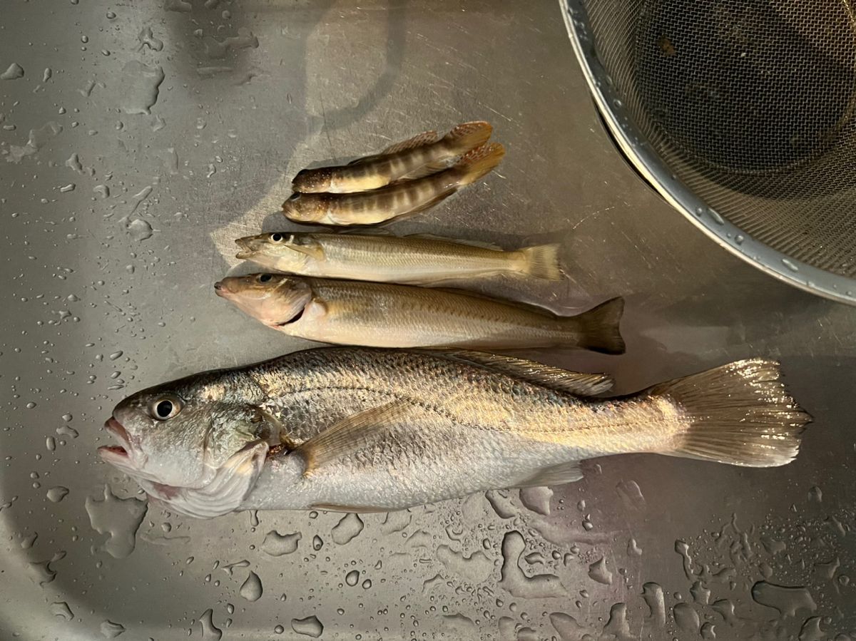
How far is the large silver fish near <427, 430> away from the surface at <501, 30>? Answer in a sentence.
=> The real-world distance between the large silver fish near <427, 430> and the surface at <501, 30> is approximately 0.209 m.
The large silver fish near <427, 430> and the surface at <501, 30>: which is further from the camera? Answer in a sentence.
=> Looking at the large silver fish near <427, 430> and the surface at <501, 30>, the one further back is the surface at <501, 30>.
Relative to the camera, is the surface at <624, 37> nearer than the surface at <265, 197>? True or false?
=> True.
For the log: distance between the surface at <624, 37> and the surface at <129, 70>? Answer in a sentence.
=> From the surface at <624, 37> to the surface at <129, 70> it is 0.250 m.
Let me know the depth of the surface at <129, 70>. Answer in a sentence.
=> The surface at <129, 70> sits 0.352 m from the camera.
